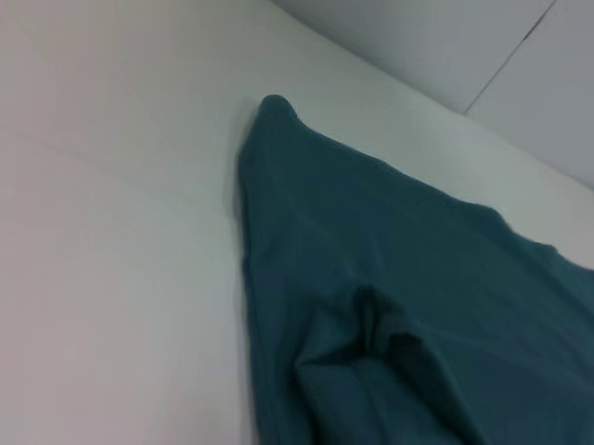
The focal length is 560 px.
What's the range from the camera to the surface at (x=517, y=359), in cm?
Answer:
The camera is 41.6 centimetres from the surface at (x=517, y=359).
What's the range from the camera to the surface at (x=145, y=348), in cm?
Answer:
The camera is 24.2 centimetres from the surface at (x=145, y=348).
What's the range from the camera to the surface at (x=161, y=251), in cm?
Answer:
The camera is 29.5 centimetres from the surface at (x=161, y=251).
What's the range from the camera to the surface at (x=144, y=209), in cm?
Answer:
The camera is 31.4 centimetres from the surface at (x=144, y=209).
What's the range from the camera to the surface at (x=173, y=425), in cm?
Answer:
The camera is 22.1 centimetres from the surface at (x=173, y=425).
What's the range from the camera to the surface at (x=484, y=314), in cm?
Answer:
The camera is 44.3 centimetres from the surface at (x=484, y=314).
